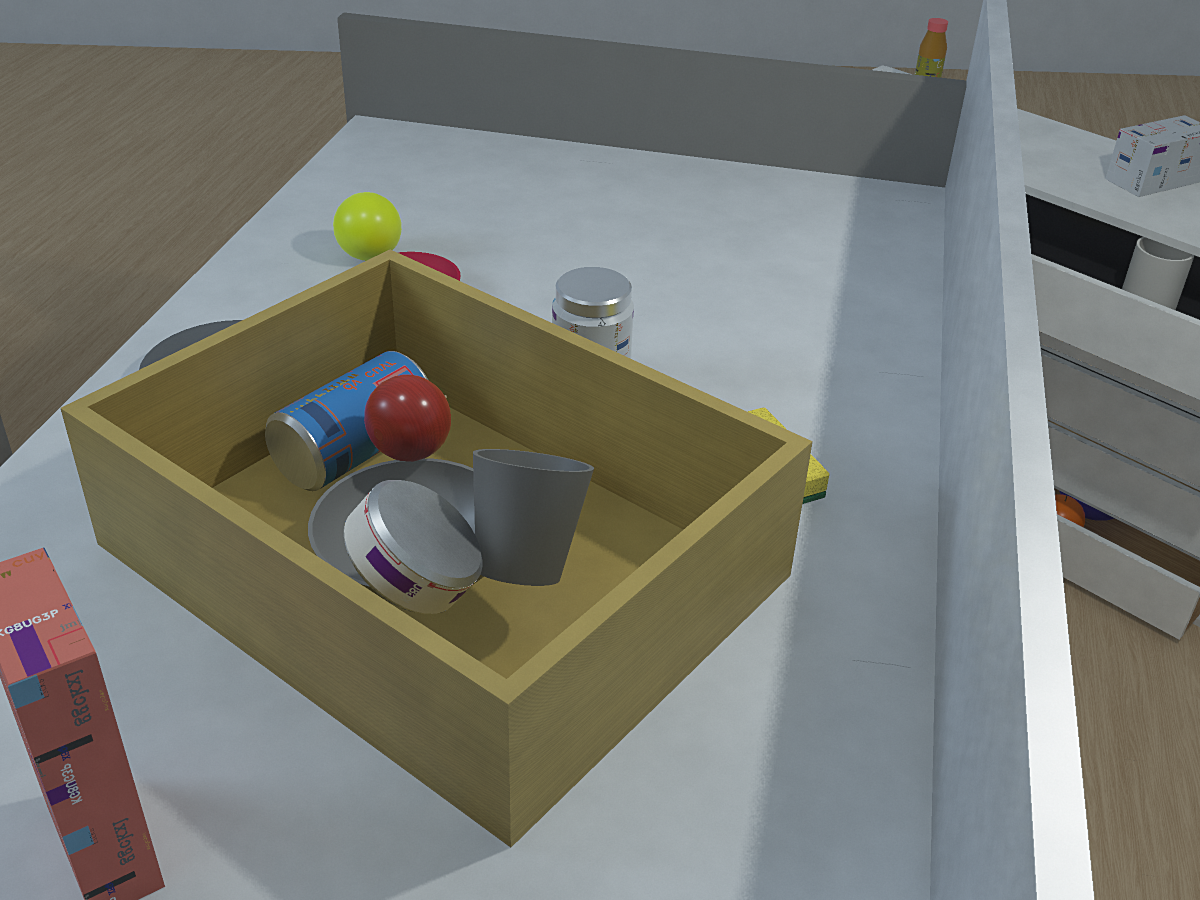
distance from camera to the can at pixel column 331, row 424?
A. 36.8 inches B. 66.0 inches C. 118.5 inches
Answer:
A
Camera distance of the ball at pixel column 367, row 225?
A. 21.9 inches B. 4.6 inches C. 10.0 inches D. 47.9 inches
Answer:
D
What depth would a depth sensor at the camera report for the spot at column 1124, row 63?
A. 256.1 inches B. 148.9 inches C. 86.6 inches
Answer:
B
